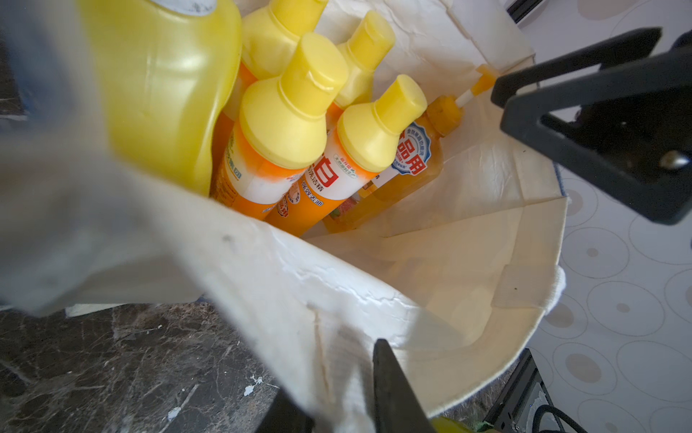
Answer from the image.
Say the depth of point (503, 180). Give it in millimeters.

Roughly 245 mm from the viewpoint.

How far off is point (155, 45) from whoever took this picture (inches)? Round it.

I'd say 4 in.

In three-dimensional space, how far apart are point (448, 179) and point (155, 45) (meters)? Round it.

Best guess: 0.28 m.

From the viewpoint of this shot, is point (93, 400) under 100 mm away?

no

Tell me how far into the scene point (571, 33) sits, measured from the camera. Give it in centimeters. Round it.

Depth: 53 cm.

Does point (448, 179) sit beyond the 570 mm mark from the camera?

no

